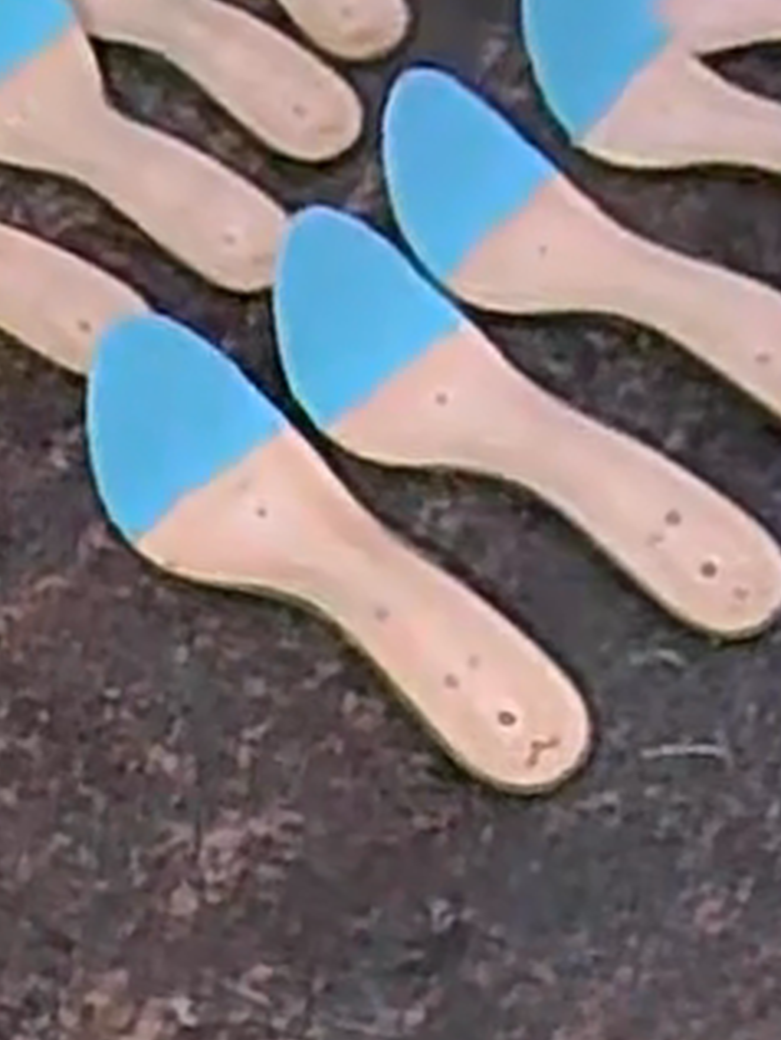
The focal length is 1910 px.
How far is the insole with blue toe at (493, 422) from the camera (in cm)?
69.0
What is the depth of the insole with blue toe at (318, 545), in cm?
66.4
